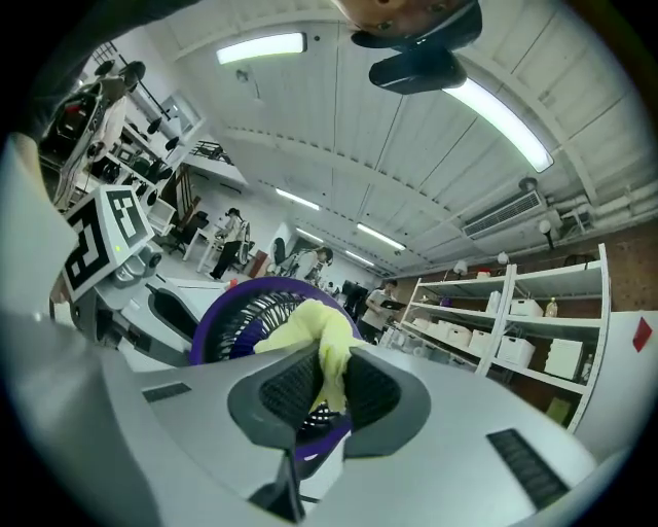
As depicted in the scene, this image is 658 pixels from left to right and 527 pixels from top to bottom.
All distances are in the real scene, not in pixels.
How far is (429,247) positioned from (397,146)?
8.547 feet

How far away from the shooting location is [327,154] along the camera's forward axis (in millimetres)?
2266

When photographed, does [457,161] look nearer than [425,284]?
Yes

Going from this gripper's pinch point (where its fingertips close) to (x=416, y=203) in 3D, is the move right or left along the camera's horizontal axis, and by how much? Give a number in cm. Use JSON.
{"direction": "right", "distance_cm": 136.7}

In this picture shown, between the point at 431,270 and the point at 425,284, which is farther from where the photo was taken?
the point at 431,270

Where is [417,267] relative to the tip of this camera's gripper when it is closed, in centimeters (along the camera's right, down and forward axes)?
(281.4, -3.7, 451.2)

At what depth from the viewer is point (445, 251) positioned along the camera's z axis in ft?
10.39

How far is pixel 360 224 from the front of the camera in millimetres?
3416

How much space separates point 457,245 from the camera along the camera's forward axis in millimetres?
2740

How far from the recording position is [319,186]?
333.7 cm

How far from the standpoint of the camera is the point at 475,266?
7.731 feet

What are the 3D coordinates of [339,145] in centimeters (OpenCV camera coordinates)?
(13.8, -186.7, 203.7)

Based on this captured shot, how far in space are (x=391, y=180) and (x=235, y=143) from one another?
141.57 inches

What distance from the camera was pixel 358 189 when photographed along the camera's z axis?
9.370 ft

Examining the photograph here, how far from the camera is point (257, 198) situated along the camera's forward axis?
4.91m

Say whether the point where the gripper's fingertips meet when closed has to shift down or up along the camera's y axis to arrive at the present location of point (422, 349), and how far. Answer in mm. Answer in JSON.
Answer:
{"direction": "down", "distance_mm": 1105}

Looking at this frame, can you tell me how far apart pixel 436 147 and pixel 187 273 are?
4.23 meters

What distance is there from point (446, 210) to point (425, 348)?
2.16 meters

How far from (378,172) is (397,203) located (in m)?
0.75

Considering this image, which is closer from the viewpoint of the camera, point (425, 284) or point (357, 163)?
point (357, 163)

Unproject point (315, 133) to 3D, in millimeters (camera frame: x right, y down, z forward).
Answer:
(-244, -2071, 1967)

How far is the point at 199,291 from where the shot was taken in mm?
387

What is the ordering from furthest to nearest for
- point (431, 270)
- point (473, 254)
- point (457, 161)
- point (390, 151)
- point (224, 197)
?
1. point (224, 197)
2. point (431, 270)
3. point (473, 254)
4. point (390, 151)
5. point (457, 161)

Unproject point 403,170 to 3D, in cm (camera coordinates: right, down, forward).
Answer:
(106.0, -140.5, 193.0)

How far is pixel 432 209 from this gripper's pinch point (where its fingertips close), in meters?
2.79

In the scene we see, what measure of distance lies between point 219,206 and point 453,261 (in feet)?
23.98

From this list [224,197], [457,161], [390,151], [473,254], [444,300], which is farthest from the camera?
[224,197]
